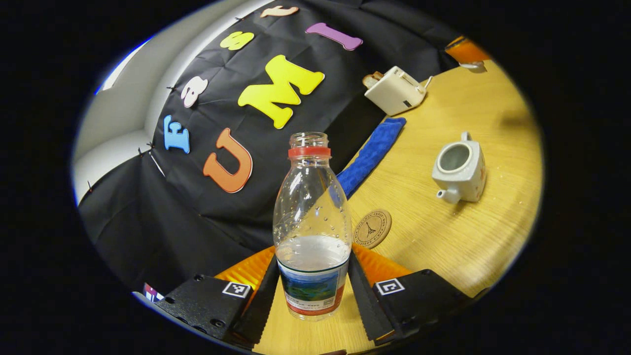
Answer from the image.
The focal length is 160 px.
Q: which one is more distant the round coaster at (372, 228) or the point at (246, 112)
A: point at (246, 112)
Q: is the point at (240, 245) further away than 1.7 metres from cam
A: no
